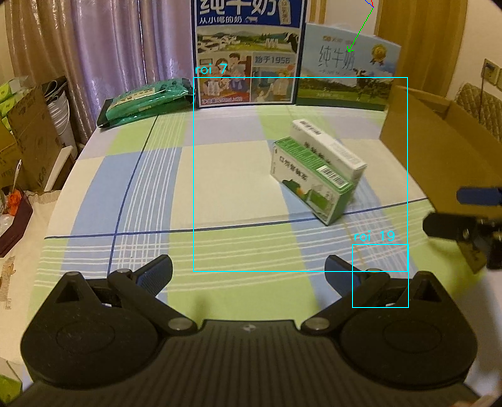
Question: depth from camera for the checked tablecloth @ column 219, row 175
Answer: 33.1 cm

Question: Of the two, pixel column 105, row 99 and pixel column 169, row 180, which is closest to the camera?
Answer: Pixel column 169, row 180

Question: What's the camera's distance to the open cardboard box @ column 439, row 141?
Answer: 26.8 cm

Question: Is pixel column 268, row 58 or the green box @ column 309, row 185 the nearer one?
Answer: The green box @ column 309, row 185

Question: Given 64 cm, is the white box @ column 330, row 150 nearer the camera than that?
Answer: Yes

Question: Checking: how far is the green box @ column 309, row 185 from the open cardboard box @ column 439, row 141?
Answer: 23.8 cm

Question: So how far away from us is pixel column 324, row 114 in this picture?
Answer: 48.6 cm

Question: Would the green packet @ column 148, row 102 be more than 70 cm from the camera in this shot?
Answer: No

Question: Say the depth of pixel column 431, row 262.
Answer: 23.4 cm

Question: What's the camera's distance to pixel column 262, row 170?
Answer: 34.2 cm

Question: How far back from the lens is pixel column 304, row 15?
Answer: 35.0 cm

